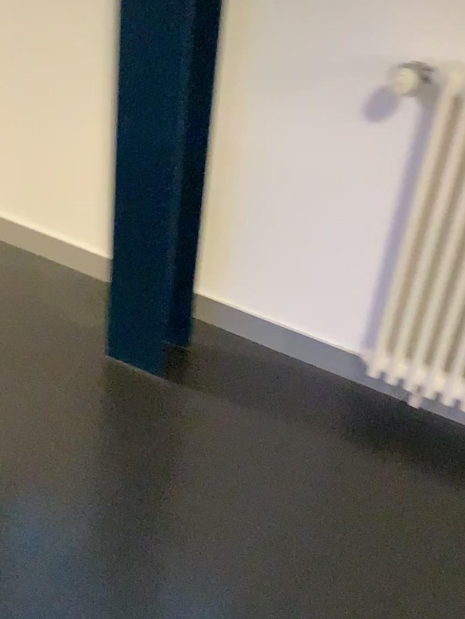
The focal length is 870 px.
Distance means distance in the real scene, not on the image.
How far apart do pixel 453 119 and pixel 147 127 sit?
2.10 ft

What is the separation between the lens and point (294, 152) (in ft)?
6.59

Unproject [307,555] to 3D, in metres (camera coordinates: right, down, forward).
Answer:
(0.15, 0.49, 1.71)

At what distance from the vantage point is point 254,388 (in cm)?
214

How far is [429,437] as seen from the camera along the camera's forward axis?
6.76 ft

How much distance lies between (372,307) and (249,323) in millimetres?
367

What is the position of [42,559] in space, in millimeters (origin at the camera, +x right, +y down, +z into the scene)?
(-356, 468, 1631)

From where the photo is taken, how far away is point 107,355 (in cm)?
214

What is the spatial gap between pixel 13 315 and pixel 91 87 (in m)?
0.62

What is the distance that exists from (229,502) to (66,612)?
411mm

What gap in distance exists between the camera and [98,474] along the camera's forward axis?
1824mm

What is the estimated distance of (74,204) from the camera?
2.43 meters

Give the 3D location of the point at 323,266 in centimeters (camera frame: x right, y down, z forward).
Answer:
(22, -11, 211)

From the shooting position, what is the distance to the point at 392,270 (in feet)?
6.53

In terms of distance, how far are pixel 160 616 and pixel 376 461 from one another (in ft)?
2.13

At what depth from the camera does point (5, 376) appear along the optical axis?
2.05m

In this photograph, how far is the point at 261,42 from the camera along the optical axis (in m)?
1.91
